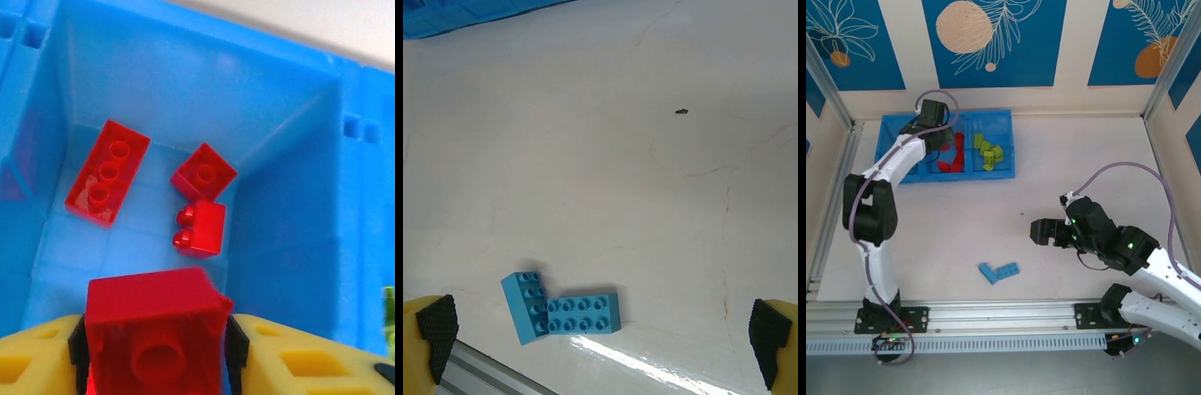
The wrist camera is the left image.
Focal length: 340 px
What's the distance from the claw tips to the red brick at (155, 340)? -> 1.6 cm.
